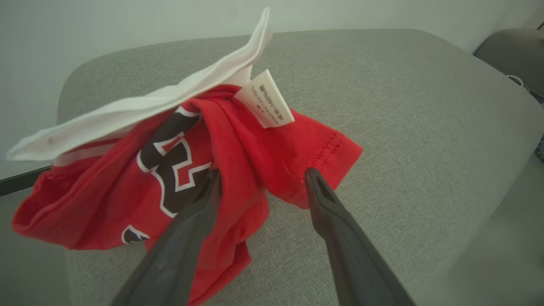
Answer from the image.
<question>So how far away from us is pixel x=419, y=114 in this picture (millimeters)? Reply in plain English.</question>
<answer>Pixel x=419, y=114 has a depth from the camera of 282 mm.</answer>
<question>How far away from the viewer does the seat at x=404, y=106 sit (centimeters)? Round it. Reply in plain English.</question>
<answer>The camera sees the seat at x=404, y=106 at a depth of 29 cm.</answer>
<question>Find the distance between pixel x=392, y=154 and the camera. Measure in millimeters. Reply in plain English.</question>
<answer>The camera is separated from pixel x=392, y=154 by 234 mm.</answer>
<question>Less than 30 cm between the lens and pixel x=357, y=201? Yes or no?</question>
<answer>Yes</answer>
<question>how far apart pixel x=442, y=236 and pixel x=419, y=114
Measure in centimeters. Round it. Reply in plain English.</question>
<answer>Taking depth into account, pixel x=442, y=236 and pixel x=419, y=114 are 17 cm apart.</answer>
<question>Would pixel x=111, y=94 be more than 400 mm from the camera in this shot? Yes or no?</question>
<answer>No</answer>
